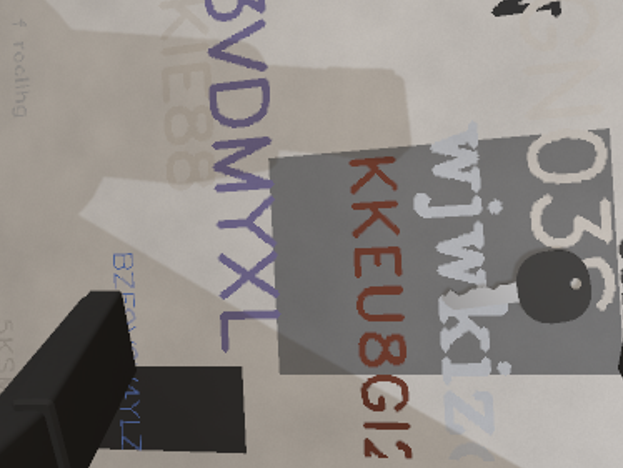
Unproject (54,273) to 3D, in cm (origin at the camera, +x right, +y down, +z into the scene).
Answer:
(-11.0, 1.7, 31.8)

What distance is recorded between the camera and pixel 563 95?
238mm

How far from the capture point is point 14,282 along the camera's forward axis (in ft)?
1.07

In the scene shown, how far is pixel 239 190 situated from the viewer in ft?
0.94

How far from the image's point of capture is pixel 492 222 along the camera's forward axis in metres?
0.25

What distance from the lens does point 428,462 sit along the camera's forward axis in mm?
258

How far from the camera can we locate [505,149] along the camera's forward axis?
0.25m

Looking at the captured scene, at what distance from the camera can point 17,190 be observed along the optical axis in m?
0.33

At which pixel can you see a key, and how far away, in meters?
[537,288], 0.239 meters

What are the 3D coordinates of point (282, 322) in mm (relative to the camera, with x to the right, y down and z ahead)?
(-11, 34, 279)

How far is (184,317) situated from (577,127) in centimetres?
17.1

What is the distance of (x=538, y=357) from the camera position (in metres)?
0.24
